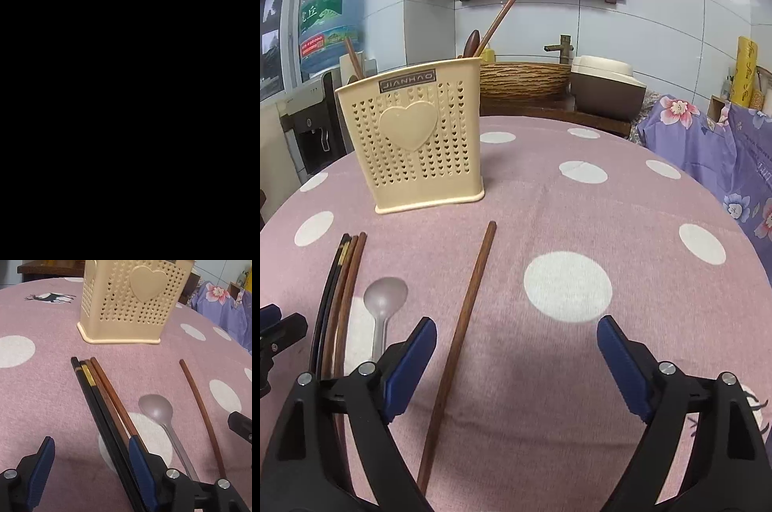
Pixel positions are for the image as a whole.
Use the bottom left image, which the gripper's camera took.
What depth does the camera see the metal spoon seen at (159,413) at?
Answer:
~18.9 cm.
Distance to the beige holder seen at (135,293) exceeds distance to the spot at (11,449) by how much?
Answer:
~9.3 cm.
dist the metal spoon seen at (159,413) to the beige holder seen at (135,293)?
Answer:
~14.7 cm.
distance from the spot at (60,380) to the spot at (80,355)?
Answer:
~5.2 cm.
need distance the spot at (74,450) to the spot at (127,378)
Answer:
~10.8 cm.
In this photo, does the spot at (154,281) lie less than 10 cm from the point the shot was taken from? Return a boolean.
Answer:
False
